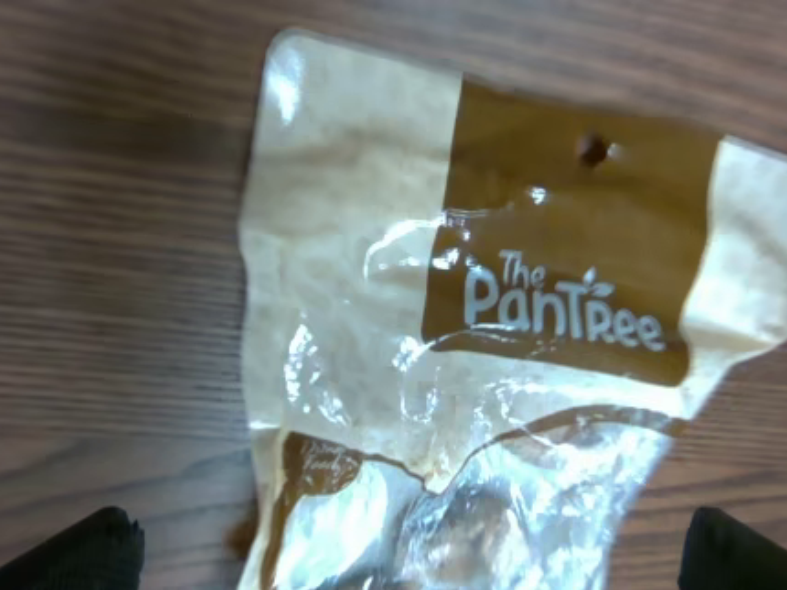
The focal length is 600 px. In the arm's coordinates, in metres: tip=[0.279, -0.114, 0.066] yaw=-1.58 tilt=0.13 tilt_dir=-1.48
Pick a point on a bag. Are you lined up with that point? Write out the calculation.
Bag: pixel (529, 257)
Where the gripper would land: (364, 362)
Offset right in the picture: about 0.040 m
Offset up in the picture: about 0.025 m
Picture right, in the arm's axes = (cos(yaw), sin(yaw)) = (cos(-1.58), sin(-1.58)) = (-0.009, -1.000)
Picture up, in the arm's axes = (-sin(yaw), cos(yaw)) = (1.000, -0.009)
Move = offset right * picture right + offset up * picture up = 0.040 * (-0.009, -1.000) + 0.025 * (1.000, -0.009) = (0.025, -0.040) m
Target = tip + move = (0.279, -0.114) + (0.025, -0.040) = (0.304, -0.154) m
Distance to move = sqrt(0.025^2 + (-0.040)^2) = 0.047 m
Lined up (within 0.02 m)? 0.047 >= 0.02, so no
